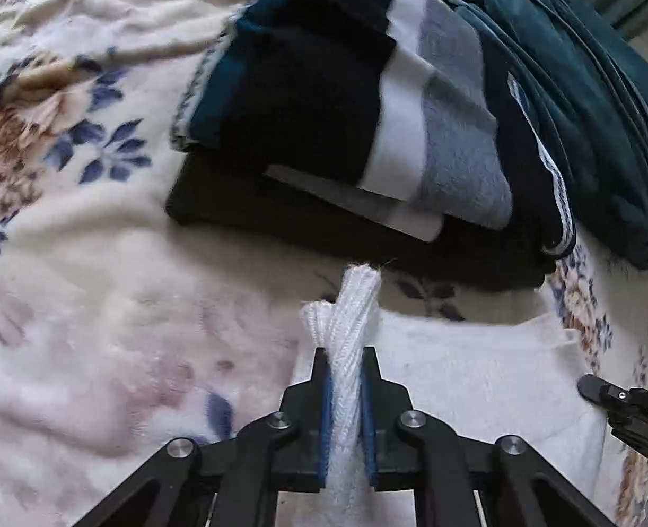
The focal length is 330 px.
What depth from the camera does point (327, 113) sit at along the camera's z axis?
0.142 meters

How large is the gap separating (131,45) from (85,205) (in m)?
0.150

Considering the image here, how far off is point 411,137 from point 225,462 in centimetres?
16.2

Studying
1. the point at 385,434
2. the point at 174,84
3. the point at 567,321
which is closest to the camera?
the point at 385,434

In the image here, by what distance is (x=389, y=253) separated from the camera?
19.6 centimetres

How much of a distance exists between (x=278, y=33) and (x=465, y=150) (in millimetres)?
125

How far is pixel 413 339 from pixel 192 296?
12.9 centimetres

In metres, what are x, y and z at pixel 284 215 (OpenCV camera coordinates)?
(-0.021, -0.026, 0.173)

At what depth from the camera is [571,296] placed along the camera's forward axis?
29.9cm

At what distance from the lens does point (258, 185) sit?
0.533 feet

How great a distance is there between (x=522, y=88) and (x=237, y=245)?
0.430 m

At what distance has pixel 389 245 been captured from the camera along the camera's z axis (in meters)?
0.192

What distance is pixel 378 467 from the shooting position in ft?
0.210

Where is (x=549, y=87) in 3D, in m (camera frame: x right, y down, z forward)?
(0.324, -0.261, 0.335)

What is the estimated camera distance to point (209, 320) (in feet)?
0.520

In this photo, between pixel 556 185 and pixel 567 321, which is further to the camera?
pixel 567 321

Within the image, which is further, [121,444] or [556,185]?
[556,185]

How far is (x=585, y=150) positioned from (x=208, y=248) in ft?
1.495

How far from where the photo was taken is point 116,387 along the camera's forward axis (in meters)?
0.126

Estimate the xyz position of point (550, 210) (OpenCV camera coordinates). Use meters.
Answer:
(0.172, -0.041, 0.202)

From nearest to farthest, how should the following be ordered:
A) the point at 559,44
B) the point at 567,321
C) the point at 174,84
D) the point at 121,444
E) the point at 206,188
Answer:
the point at 121,444
the point at 206,188
the point at 174,84
the point at 567,321
the point at 559,44

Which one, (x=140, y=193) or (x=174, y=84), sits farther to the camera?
(x=174, y=84)

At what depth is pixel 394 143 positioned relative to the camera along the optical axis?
152mm
